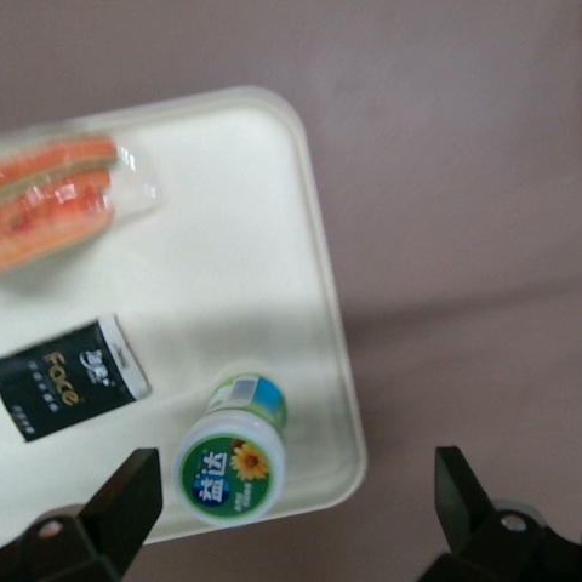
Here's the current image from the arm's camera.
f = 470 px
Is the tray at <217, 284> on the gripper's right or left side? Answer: Left.
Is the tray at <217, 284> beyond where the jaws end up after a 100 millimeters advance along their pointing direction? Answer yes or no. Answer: Yes.
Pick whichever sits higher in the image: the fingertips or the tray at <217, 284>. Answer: The tray at <217, 284>.
